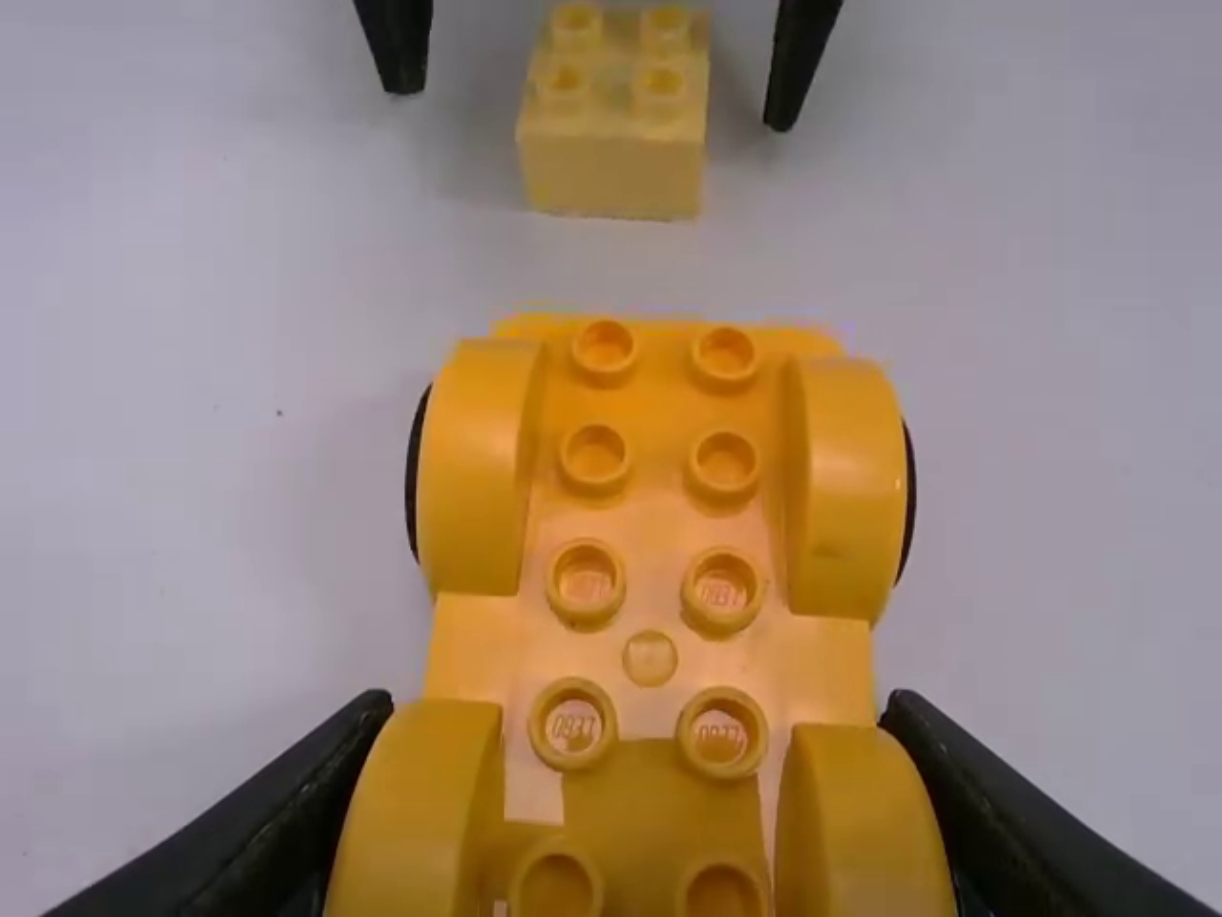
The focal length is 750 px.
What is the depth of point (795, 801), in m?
0.074
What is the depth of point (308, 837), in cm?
6.8
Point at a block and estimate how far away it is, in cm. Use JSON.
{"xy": [611, 163], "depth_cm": 12.8}
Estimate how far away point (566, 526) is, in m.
0.089
